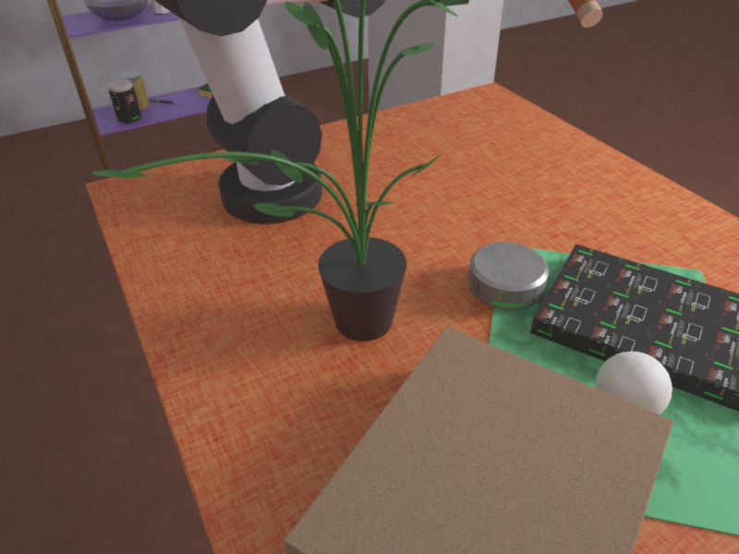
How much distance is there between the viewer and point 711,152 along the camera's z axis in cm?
230.4

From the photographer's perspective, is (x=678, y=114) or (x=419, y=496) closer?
(x=419, y=496)

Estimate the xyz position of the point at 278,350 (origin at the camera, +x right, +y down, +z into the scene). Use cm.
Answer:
(-9.3, 7.5, 61.8)

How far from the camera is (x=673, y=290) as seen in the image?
2.115 feet

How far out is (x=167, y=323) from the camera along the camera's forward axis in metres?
0.65

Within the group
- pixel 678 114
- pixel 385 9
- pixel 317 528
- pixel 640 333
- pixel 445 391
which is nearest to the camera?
pixel 317 528

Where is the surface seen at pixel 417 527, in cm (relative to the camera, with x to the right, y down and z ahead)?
(3.3, 17.2, 41.4)

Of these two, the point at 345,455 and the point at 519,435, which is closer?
the point at 519,435

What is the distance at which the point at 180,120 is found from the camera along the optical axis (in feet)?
8.45

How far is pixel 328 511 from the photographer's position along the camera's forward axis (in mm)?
424

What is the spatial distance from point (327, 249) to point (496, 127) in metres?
0.50

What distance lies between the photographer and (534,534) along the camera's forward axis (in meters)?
0.41

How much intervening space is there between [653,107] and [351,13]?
2210 mm

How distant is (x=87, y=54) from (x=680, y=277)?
98.90 inches

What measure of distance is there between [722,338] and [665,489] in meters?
0.18

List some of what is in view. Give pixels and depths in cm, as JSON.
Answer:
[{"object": "ball", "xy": [636, 380], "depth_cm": 50.7}, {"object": "can", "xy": [507, 275], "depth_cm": 64.7}]

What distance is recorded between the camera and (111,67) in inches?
99.97

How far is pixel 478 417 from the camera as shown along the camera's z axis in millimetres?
483
